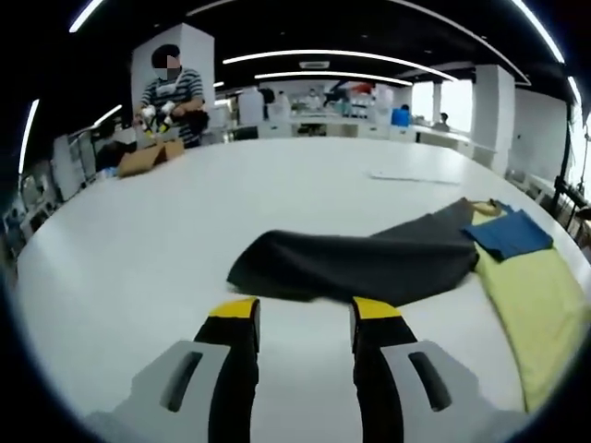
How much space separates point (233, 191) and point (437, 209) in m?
0.397

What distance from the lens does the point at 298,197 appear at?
344mm

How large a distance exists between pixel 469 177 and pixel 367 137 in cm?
186.4

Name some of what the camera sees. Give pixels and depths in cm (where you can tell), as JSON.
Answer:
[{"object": "white bench", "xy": [185, 212], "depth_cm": 31.4}, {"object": "yellow sheet", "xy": [540, 305]}]

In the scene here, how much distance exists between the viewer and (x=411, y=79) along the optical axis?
441.9 centimetres

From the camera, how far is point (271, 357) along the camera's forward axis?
123 millimetres

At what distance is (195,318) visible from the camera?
145 millimetres

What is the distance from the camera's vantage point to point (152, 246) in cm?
23.1

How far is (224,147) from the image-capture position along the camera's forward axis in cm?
85.5

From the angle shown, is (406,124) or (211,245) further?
(406,124)

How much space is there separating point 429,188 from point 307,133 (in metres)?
4.658

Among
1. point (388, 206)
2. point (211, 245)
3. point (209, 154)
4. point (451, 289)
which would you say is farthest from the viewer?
point (209, 154)

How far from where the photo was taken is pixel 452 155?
73.9cm

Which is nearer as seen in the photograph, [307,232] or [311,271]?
[311,271]

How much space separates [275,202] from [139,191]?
47.9 cm

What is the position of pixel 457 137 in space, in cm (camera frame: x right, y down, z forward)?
(232.4, -121.5, 210.2)

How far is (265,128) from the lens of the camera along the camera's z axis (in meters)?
2.182

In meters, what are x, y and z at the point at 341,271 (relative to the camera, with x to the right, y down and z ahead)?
(0.037, 0.053, 0.186)
